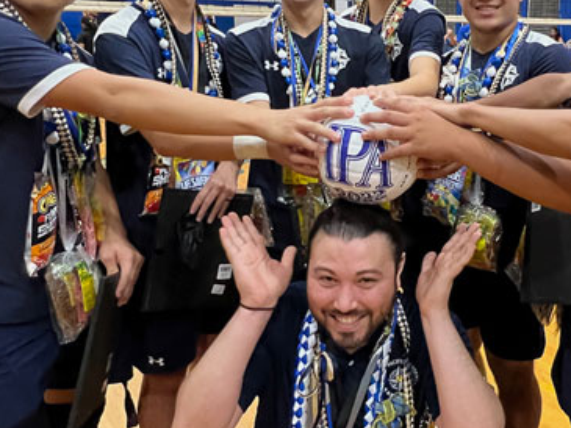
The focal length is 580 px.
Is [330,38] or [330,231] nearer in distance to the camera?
[330,231]

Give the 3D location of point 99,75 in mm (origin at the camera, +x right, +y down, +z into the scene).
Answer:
(-431, -340, 1517)

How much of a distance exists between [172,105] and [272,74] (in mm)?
873

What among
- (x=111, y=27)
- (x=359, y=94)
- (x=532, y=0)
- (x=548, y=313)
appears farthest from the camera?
(x=532, y=0)

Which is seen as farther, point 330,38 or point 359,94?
point 330,38

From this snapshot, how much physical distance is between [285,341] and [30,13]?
1140mm

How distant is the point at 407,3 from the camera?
2.68 meters

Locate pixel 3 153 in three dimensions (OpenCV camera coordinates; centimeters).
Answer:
(-70, -16, 167)

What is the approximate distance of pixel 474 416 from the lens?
4.46ft

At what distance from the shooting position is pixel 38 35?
1.78m

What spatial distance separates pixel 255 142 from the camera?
5.64 feet

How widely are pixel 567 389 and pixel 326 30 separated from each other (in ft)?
5.22

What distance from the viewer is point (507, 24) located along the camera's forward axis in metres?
2.04

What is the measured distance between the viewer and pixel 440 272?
139 cm

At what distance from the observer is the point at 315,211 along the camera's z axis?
2.08 m

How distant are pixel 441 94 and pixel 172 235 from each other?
1150 mm

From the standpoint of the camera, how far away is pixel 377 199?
1439 mm

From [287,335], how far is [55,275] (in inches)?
25.8

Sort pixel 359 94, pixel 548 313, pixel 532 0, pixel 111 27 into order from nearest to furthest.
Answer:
pixel 359 94 < pixel 548 313 < pixel 111 27 < pixel 532 0

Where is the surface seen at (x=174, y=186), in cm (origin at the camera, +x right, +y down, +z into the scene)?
(-37, -10, 216)

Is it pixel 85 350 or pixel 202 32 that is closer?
pixel 85 350

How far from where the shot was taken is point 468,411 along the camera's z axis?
1.36m

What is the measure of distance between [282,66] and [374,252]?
3.65 ft
